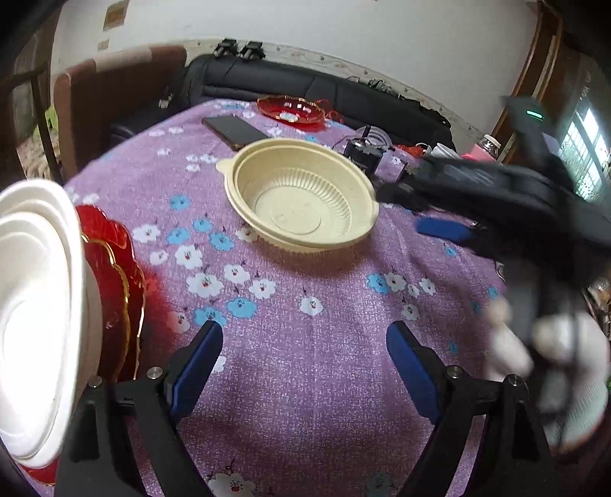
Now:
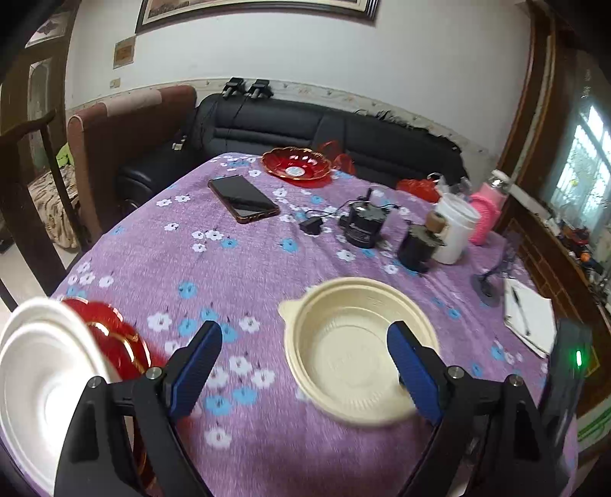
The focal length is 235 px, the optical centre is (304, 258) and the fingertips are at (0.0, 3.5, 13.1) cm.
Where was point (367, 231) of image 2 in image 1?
[364, 165]
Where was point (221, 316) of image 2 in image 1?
[216, 225]
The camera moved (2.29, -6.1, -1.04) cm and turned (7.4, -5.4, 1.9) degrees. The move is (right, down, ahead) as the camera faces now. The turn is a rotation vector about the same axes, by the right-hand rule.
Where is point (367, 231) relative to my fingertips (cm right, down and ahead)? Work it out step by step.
In image 1: (364, 165)
Lens distortion: too large to triangulate
Estimated depth ≈ 34.9 cm
Right of the camera ≈ 9.6 cm
Down from the camera ≈ -4.2 cm
From the fingertips = (right, down, depth) - fingertips = (9.6, -4.2, 34.9) - (0.0, 3.5, 13.1) = (9.6, -7.7, 21.8) cm
Between the fingers? no
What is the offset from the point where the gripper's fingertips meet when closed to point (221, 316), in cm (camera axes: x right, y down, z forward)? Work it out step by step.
In image 1: (216, 225)
Lens distortion: too large to triangulate
Estimated depth ≈ 22.9 cm
Right of the camera ≈ -8.7 cm
Down from the camera ≈ 6.1 cm
From the fingertips = (right, down, depth) - fingertips = (-8.7, 6.1, 22.9) - (0.0, 3.5, 13.1) = (-8.7, 2.6, 9.8) cm
Between the fingers? no
